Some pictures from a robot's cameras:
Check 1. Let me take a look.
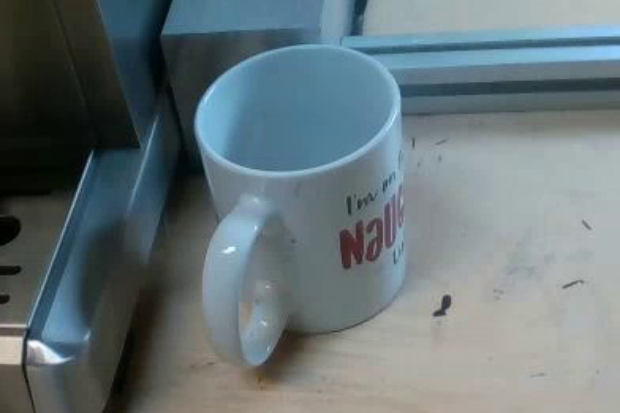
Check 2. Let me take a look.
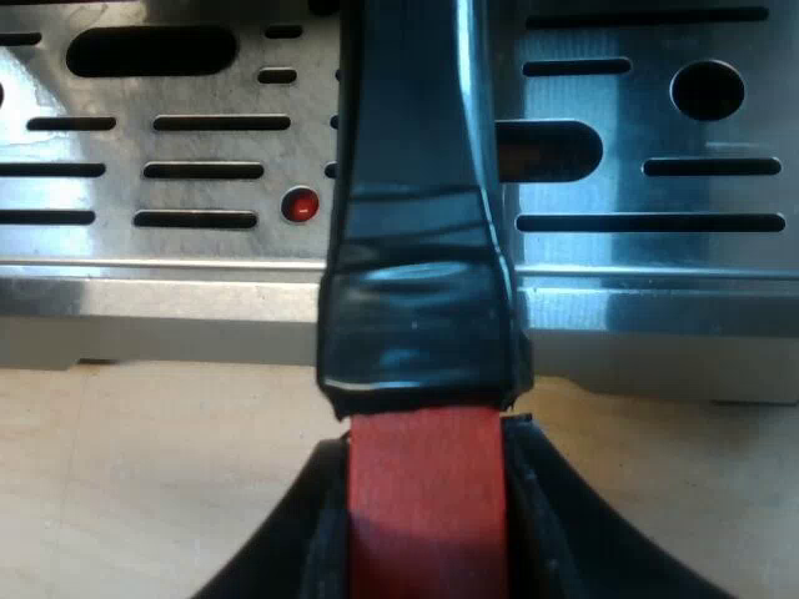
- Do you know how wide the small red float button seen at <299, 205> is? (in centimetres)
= 1.1
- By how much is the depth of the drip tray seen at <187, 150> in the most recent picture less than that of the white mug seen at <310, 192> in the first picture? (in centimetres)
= 13.5
